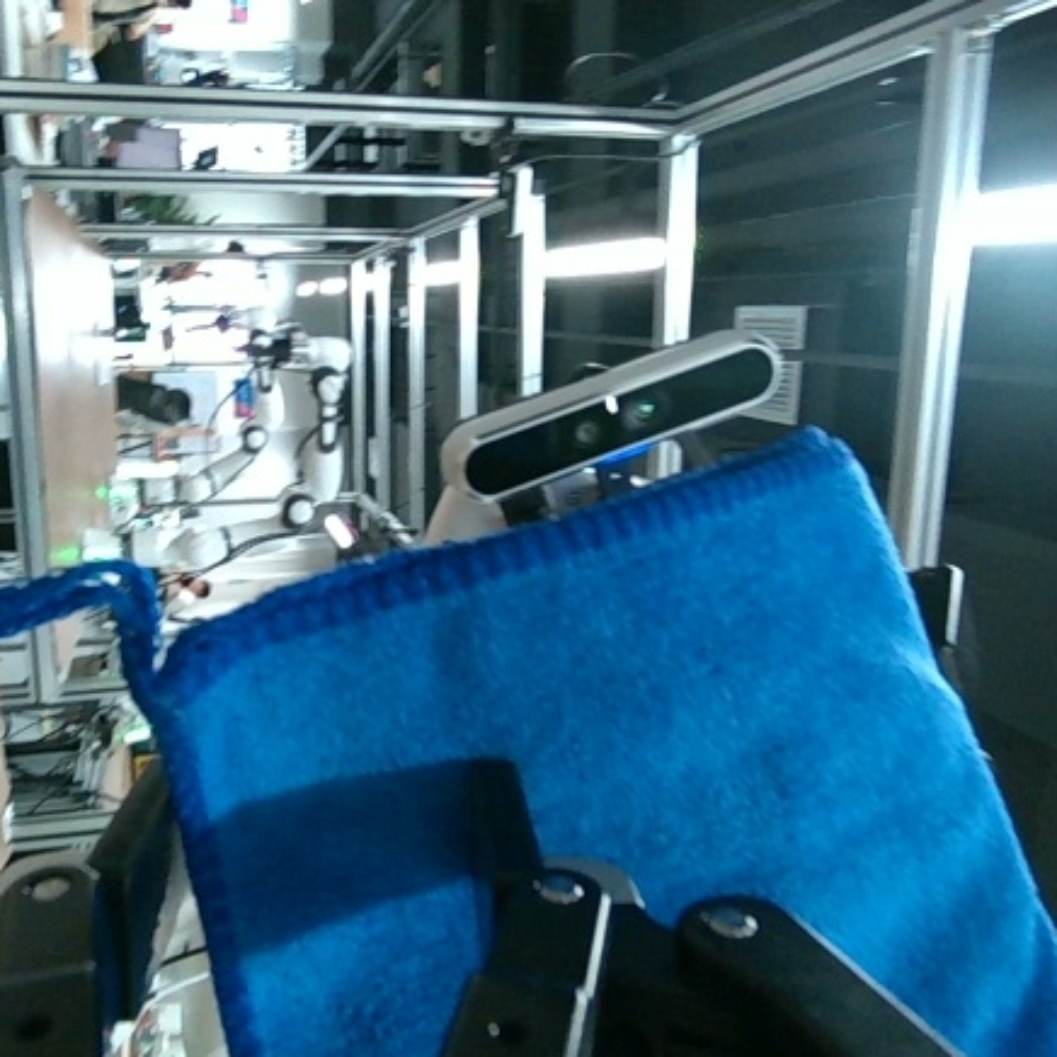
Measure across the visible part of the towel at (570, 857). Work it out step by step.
True size ≈ 12.9 cm
Edges: (215, 963), (973, 739)
Apparent size = √((973 − 215)² + (963 − 739)²) = 790 px
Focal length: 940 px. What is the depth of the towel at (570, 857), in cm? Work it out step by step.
Distance from the camera = focal length × true size ÷ apparent size = 940 × 12.9 ÷ 790 = 15.3 cm
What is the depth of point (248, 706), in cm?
13.3
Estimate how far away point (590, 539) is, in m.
0.145
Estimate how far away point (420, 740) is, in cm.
14.0
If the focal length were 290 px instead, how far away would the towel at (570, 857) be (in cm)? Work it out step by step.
Distance from the camera = focal length × true size ÷ apparent size = 290 × 12.9 ÷ 790 = 4.7 cm
